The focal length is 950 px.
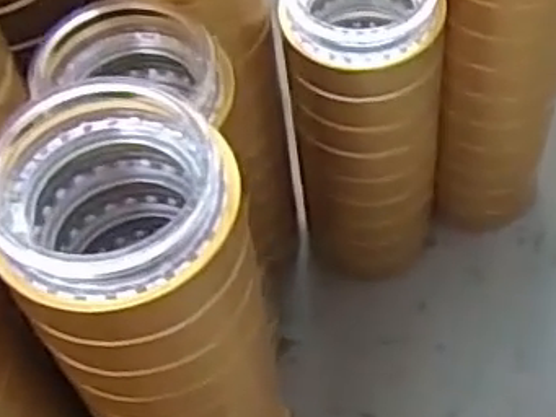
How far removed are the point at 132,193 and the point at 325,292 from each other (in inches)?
9.42

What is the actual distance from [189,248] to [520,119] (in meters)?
0.267

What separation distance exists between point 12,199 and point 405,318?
11.88 inches

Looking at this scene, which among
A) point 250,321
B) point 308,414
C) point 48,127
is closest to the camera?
point 48,127

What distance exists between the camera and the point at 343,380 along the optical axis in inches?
19.50

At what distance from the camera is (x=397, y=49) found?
382mm

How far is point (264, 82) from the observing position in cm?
42.1

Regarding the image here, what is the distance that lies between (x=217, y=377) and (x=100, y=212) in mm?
64

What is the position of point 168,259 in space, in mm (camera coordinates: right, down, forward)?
(-28, 13, 245)

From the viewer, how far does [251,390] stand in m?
0.338

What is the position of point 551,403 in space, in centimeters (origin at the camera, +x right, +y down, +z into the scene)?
(14.1, 10.0, 47.8)

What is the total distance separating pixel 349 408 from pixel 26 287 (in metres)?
0.276

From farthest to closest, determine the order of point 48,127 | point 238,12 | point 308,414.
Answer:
point 308,414 > point 238,12 > point 48,127

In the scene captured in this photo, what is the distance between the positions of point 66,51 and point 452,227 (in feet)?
0.937

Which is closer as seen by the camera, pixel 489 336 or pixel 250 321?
pixel 250 321

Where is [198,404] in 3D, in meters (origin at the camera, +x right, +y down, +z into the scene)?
(-0.026, 0.065, 0.312)

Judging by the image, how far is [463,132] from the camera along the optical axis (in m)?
0.476

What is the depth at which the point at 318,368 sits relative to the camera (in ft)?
1.634

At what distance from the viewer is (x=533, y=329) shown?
502 millimetres

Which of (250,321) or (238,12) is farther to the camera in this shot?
(238,12)

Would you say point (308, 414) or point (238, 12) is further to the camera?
point (308, 414)

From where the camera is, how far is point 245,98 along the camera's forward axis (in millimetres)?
406

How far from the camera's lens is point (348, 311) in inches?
20.47
